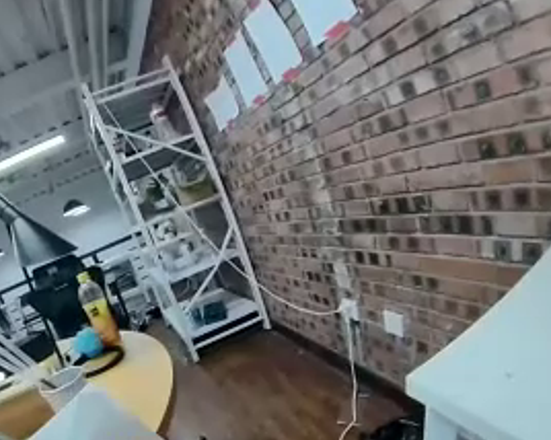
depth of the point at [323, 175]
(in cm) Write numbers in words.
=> One hundred thirty-five centimetres.
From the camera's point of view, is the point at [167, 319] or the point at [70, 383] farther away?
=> The point at [167, 319].
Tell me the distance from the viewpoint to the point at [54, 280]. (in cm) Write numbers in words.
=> One hundred sixty-three centimetres.
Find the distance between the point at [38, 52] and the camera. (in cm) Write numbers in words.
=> Two hundred forty centimetres.
